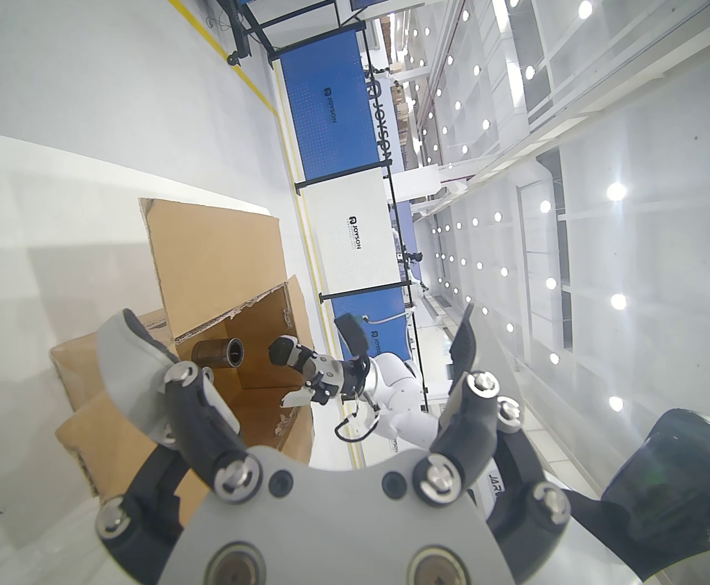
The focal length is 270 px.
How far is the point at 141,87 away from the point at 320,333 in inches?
107.79

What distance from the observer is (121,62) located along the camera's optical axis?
1.028 m

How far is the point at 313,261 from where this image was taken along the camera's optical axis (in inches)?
132.45

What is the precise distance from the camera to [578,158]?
12.808ft

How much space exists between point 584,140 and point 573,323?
296.3 centimetres

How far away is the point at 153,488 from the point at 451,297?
8.119 m

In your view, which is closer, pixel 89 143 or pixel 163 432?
pixel 163 432

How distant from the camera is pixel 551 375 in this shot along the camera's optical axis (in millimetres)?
5086

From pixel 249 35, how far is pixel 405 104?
512.9 cm

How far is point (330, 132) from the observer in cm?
299.2

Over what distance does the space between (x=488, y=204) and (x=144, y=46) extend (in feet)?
22.382

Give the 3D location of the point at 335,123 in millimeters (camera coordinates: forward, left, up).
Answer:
(2959, 36, 1971)

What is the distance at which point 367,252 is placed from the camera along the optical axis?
10.608 ft

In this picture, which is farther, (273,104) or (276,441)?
(273,104)

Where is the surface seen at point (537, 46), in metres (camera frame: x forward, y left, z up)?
(3.718, -3.079, 3.910)

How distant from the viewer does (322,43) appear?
9.138 feet

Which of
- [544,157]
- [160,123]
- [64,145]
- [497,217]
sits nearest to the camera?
[64,145]

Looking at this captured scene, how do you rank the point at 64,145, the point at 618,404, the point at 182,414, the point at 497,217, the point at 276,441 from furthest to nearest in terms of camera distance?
the point at 497,217 → the point at 618,404 → the point at 64,145 → the point at 276,441 → the point at 182,414

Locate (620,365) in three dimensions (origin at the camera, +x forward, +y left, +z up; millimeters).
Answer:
(3683, -4220, -1014)

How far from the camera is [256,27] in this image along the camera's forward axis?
227.5cm

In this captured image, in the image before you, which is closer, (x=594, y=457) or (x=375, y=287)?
(x=375, y=287)

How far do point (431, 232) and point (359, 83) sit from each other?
5.042 meters

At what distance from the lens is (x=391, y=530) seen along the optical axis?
1.91 inches
